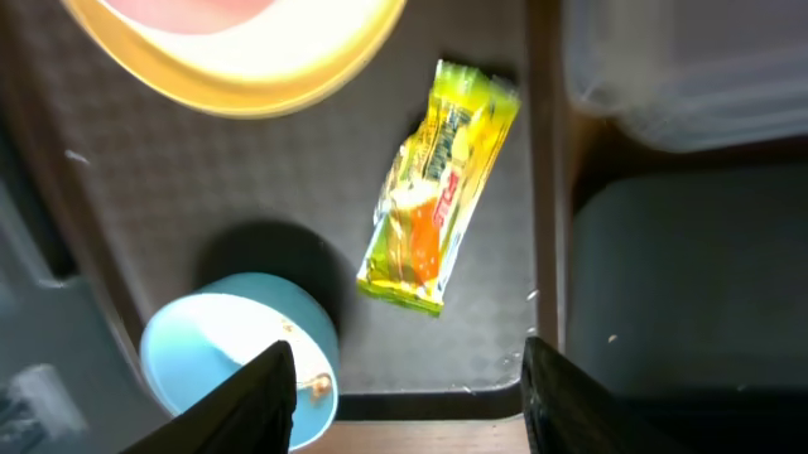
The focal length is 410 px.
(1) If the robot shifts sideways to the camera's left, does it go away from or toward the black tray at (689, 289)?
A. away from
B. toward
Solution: A
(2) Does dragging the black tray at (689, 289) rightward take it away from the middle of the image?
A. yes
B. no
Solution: A
